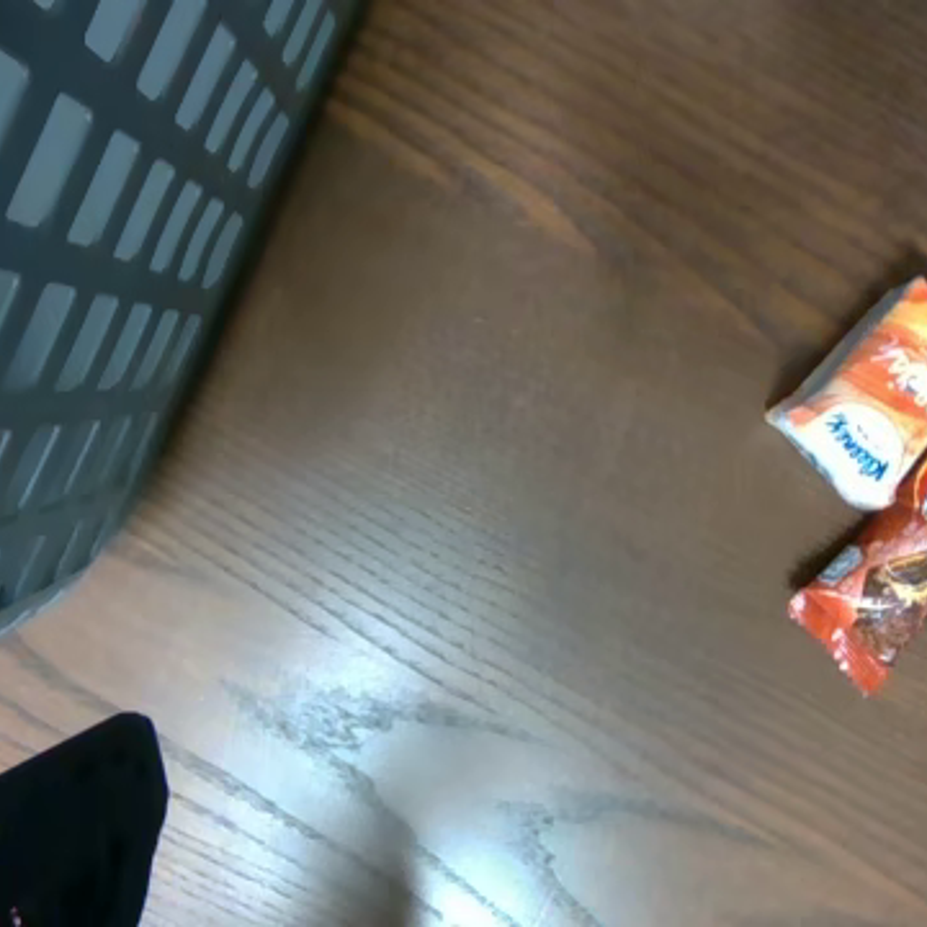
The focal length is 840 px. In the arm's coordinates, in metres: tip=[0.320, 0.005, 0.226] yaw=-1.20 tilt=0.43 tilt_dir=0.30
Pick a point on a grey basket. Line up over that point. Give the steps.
Grey basket: at (6, 158)
Spot straight below the gripper: (535, 533)
Error right in the picture ≈ -0.096 m
Error up in the picture ≈ 0.086 m
Picture right, in the arm's axes = (cos(yaw), sin(yaw)) = (cos(-1.20), sin(-1.20)) = (0.362, -0.932)
Picture up, in the arm's axes = (-sin(yaw), cos(yaw)) = (0.932, 0.362)
Move = error right × picture right + error up × picture up = -0.096 × (0.362, -0.932) + 0.086 × (0.932, 0.362) = (0.045, 0.121) m
Target = tip + move = (0.320, 0.005) + (0.045, 0.121) = (0.365, 0.126) m
Length of the move = √(0.045² + 0.121²) = 0.129 m
Lined up before the move (within 0.02 m)? 0.129 ≥ 0.02, so no
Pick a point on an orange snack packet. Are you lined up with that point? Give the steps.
Orange snack packet: at (910, 372)
Spot straight below the gripper: (535, 533)
Error right in the picture ≈ 0.133 m
Error up in the picture ≈ 0.063 m
Picture right, in the arm's axes = (cos(yaw), sin(yaw)) = (cos(-1.20), sin(-1.20)) = (0.362, -0.932)
Picture up, in the arm's axes = (-sin(yaw), cos(yaw)) = (0.932, 0.362)
Move = error right × picture right + error up × picture up = 0.133 × (0.362, -0.932) + 0.063 × (0.932, 0.362) = (0.107, -0.101) m
Target = tip + move = (0.320, 0.005) + (0.107, -0.101) = (0.427, -0.096) m
Length of the move = √(0.107² + (-0.101)²) = 0.147 m
Lined up (within 0.02 m)? 0.147 ≥ 0.02, so no
